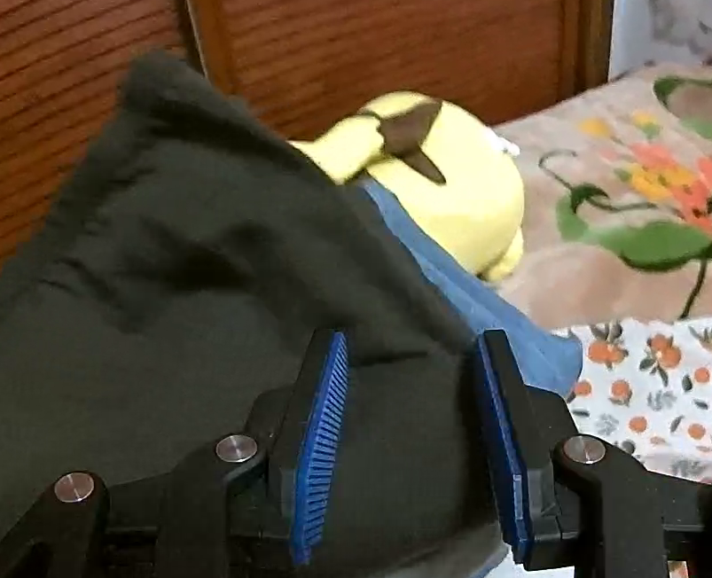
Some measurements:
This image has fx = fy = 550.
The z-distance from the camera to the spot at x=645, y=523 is 6 cm.
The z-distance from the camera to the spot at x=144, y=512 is 8 cm.
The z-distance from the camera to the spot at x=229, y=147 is 16 cm.
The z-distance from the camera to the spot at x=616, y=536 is 6 cm.
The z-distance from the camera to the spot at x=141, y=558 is 7 cm.
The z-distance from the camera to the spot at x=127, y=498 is 8 cm.
